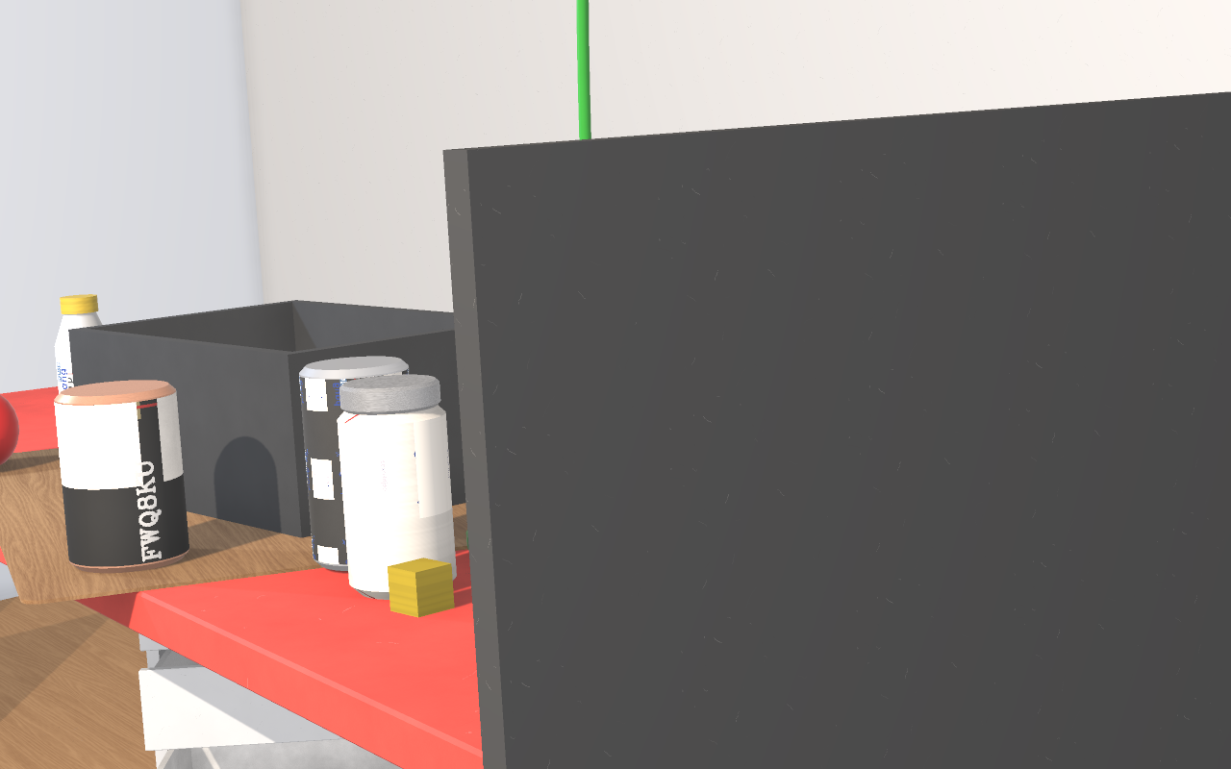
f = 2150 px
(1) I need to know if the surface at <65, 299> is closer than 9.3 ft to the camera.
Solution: yes
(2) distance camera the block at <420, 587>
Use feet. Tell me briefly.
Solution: The block at <420, 587> is at a depth of 3.9 ft.
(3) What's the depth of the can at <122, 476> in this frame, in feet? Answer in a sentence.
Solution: The range from the camera to the can at <122, 476> is 4.3 ft.
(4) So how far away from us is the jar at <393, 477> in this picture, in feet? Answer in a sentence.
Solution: Relative to the camera, the jar at <393, 477> sits at a depth of 4.0 ft.
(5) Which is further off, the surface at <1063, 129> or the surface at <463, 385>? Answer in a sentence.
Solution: Measured from the camera, the farther of the surface at <1063, 129> and the surface at <463, 385> is the surface at <1063, 129>.
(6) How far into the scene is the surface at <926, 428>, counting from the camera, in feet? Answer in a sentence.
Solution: Along the camera's viewing axis, the surface at <926, 428> is 3.3 ft out.
